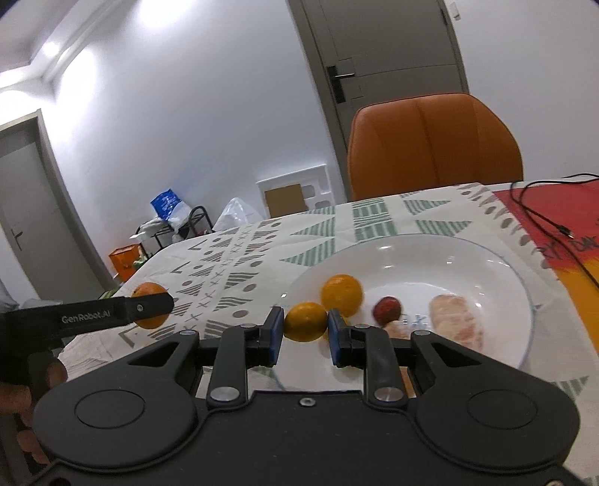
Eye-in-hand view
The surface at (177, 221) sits 179.4 centimeters from the camera.
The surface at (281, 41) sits 130.2 centimeters from the camera.
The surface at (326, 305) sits 24.4 centimeters from the camera.
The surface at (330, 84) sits 140.6 centimeters from the camera.
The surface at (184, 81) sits 148.0 centimeters from the camera.
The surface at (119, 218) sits 212.7 centimeters from the camera.
